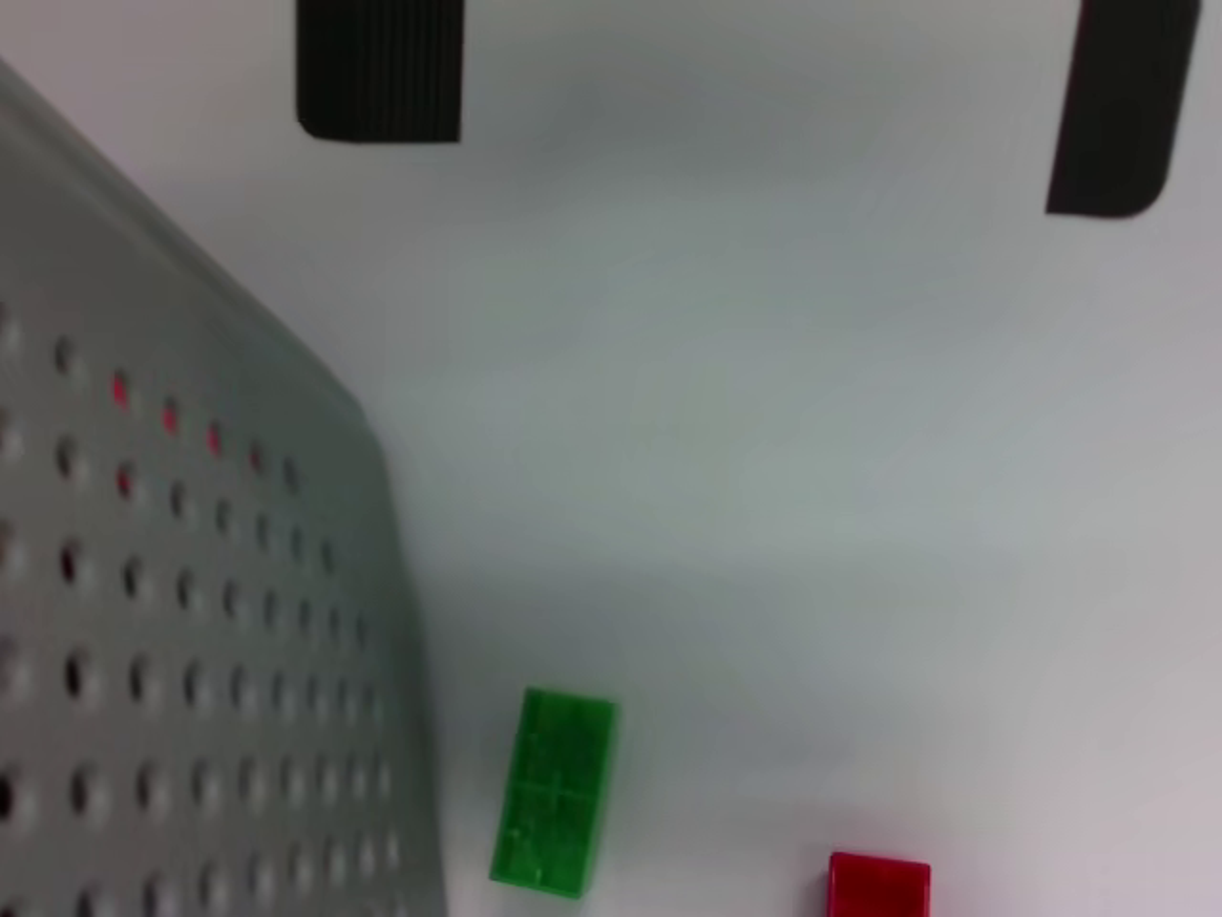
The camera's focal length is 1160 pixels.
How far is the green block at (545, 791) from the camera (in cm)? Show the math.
True span ≈ 1.6 cm
Endpoints: (507, 784), (603, 802)
Apparent span = sqrt((603 - 507)^2 + (802 - 784)^2) = 98 px
Distance = focal length * true span / apparent span = 1160 * 1.6 / 98 = 18.9 cm
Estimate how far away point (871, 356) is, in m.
0.21
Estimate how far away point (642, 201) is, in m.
0.22
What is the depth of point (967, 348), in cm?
20.7
